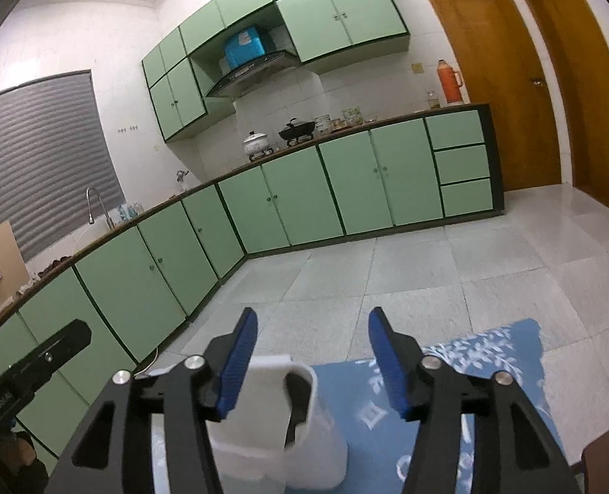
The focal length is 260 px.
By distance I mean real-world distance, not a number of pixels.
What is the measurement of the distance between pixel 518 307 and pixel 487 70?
74.43 inches

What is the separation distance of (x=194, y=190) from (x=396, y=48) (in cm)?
191.8

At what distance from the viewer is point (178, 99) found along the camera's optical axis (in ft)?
6.167

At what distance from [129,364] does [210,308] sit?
0.703 metres

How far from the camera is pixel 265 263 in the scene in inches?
81.73

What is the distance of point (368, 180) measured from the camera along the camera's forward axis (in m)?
1.636

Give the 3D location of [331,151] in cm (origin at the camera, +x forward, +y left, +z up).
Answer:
(162.2, -17.5, 63.6)

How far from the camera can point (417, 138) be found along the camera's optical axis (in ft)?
4.563

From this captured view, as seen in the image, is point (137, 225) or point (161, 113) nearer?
point (137, 225)

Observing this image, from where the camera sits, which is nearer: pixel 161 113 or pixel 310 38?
pixel 310 38

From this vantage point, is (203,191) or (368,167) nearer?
(368,167)

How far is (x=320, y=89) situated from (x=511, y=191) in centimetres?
187.3

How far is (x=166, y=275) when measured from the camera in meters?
1.458

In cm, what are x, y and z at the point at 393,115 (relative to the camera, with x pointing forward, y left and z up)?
(181.6, -71.3, 107.6)

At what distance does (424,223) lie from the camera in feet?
5.354

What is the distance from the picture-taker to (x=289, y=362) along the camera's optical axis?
16.9cm

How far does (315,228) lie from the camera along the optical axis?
1.946 metres

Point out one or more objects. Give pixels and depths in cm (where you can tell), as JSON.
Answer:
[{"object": "holder", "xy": [279, 429]}, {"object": "cloth", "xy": [495, 350], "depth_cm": 21.1}, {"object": "black spoon", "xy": [296, 408]}]
